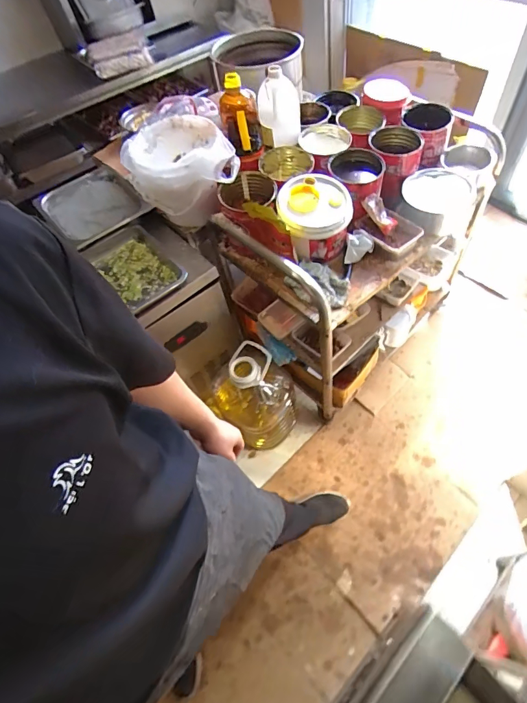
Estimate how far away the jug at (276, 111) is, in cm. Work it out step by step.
Edges: (276, 64), (279, 147)
Actual size ≈ 26.3 cm
Size in pixels = √((279 − 276)² + (147 − 64)²) = 83 px
Focal length ≈ 390 px
Depth = focal length × actual size / size in pixels = 390 × 26.3 / 83 = 123.6 cm
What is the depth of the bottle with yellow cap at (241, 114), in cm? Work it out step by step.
Edges: (230, 71), (247, 156)
Actual size ≈ 26.1 cm
Size in pixels = √((247 − 230)² + (156 − 71)²) = 87 px
Depth = focal length × actual size / size in pixels = 390 × 26.1 / 87 = 117.0 cm
